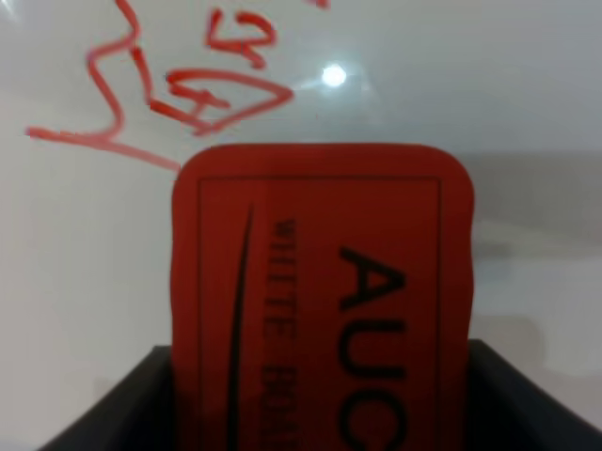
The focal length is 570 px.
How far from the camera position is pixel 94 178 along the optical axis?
0.590 ft

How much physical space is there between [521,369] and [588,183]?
62 millimetres

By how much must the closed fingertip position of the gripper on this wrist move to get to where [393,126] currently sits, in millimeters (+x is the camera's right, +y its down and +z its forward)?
(25, -60, 53)

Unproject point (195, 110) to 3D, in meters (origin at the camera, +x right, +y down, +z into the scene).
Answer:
(-0.033, -0.035, 0.175)

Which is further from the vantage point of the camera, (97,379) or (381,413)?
(97,379)

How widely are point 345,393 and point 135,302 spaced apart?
0.10 metres

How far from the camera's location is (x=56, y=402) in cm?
19.4

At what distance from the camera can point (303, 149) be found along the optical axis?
4.03 inches

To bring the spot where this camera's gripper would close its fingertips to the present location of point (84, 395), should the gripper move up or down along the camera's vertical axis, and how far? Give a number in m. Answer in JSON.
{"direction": "down", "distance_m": 0.026}

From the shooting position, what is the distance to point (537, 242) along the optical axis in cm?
17.8

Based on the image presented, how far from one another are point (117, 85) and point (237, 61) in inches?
1.47

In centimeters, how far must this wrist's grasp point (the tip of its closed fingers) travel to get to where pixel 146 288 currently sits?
8.5

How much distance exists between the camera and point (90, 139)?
178mm

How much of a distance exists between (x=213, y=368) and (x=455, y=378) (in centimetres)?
4.4

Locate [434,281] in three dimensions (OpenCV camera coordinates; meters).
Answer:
(0.023, 0.010, 0.103)

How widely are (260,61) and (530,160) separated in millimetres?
86

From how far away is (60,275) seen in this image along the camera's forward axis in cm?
18.6

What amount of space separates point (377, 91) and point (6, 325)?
141 millimetres

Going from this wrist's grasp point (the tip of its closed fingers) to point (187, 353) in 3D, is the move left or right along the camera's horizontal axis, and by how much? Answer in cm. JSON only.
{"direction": "left", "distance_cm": 2.3}

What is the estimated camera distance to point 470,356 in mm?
107

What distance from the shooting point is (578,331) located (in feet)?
0.60

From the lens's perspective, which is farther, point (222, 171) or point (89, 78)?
point (89, 78)

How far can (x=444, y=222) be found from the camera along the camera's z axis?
0.335 ft

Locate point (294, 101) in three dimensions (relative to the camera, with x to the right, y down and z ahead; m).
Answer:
(-0.003, -0.038, 0.173)

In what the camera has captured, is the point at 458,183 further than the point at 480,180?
No
